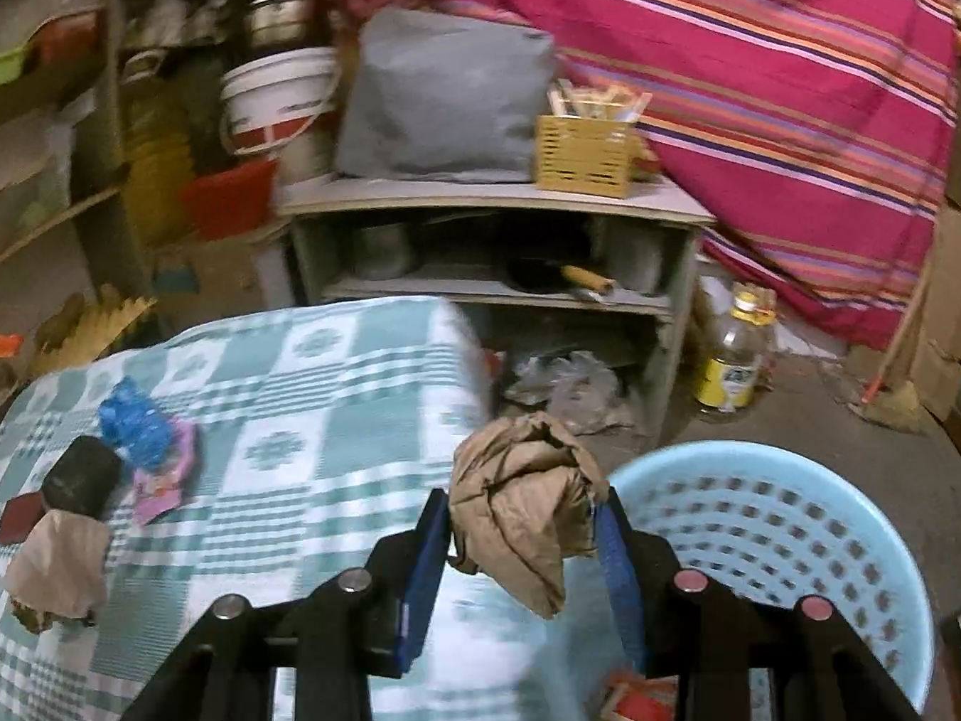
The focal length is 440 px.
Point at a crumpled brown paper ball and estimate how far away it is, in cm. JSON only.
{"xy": [523, 493], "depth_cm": 10.7}
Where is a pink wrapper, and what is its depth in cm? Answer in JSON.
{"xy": [168, 476], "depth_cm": 25.5}
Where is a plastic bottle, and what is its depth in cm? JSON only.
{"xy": [733, 358], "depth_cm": 96.6}
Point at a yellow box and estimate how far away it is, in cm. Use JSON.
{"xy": [583, 152], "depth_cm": 63.3}
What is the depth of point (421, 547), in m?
0.087
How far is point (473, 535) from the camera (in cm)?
10.3
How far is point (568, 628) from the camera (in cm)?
18.1
